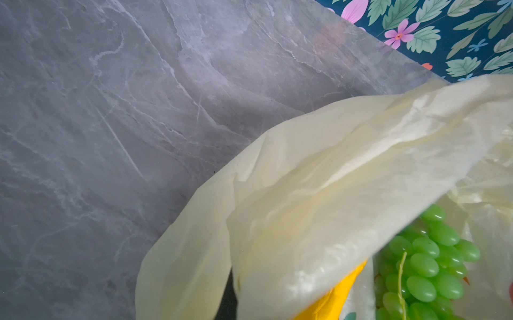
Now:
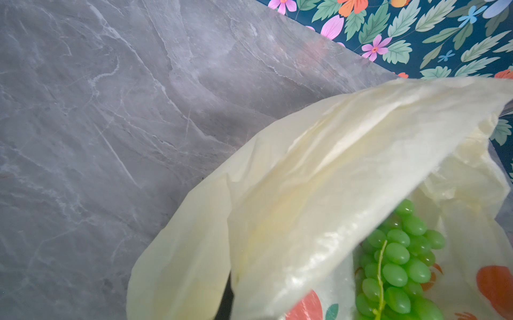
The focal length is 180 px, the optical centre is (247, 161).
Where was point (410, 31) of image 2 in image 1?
[441, 15]
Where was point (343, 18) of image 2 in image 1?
[367, 0]
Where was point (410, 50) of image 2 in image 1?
[439, 37]
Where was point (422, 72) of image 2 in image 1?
[448, 63]
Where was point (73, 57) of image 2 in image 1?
[73, 31]
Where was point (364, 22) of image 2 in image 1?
[390, 5]
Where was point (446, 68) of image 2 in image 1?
[475, 59]
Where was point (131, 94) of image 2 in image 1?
[137, 75]
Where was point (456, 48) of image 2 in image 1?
[490, 36]
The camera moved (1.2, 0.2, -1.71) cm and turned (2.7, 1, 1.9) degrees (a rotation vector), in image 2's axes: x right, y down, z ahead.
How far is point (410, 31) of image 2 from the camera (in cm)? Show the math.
Same point in image 1: (441, 15)
Lens distortion: small, but non-square pixels can throw off triangulation
Depth ≈ 38.5 cm
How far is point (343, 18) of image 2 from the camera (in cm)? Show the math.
Same point in image 1: (367, 0)
Lens distortion: small, but non-square pixels can throw off triangulation
Depth ≈ 37.1 cm
